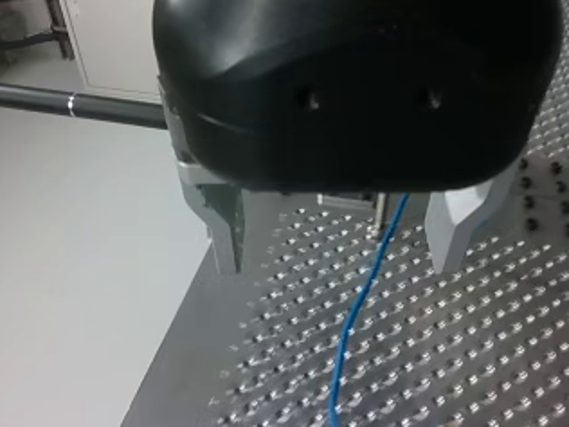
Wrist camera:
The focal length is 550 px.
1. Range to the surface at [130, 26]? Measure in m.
1.86
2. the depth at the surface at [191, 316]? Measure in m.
0.39
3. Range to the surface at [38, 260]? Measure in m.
1.47
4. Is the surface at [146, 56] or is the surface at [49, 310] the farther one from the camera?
surface at [146, 56]
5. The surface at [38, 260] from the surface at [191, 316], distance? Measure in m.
1.22
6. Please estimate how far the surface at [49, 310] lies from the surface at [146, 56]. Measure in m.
0.97
